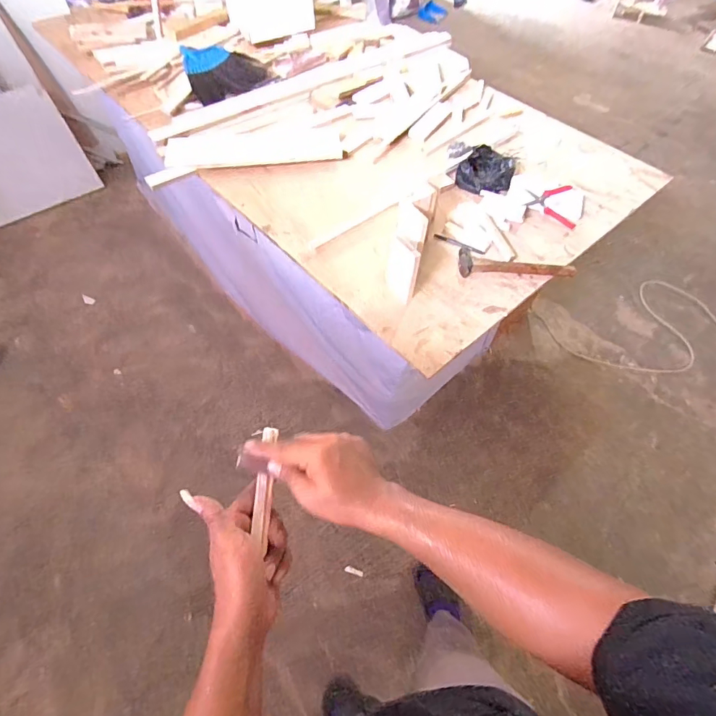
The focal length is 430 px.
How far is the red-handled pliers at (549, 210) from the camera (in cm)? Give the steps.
Edges: (527, 189), (572, 189)
True size parallel to the image plane ≈ 13.4 cm
Size in pixels = 572 - 527 = 45 px
Distance from the camera = focal length · true size / size in pixels = 430 · 13.4 / 45 = 128.0 cm
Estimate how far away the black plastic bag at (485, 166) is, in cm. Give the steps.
Edges: (456, 169), (515, 169)
True size parallel to the image plane ≈ 18.3 cm
Size in pixels = 515 - 456 = 59 px
Distance from the camera = focal length · true size / size in pixels = 430 · 18.3 / 59 = 133.4 cm
